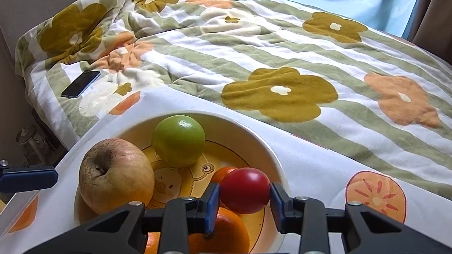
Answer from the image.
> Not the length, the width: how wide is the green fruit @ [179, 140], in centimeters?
5.1 cm
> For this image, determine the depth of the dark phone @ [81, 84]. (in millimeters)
636 mm
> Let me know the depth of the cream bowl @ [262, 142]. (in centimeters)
22.9 cm
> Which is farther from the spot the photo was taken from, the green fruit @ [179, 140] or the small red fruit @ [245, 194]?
The green fruit
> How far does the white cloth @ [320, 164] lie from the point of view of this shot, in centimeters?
25.7 cm
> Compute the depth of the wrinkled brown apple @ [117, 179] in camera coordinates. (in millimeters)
165 mm
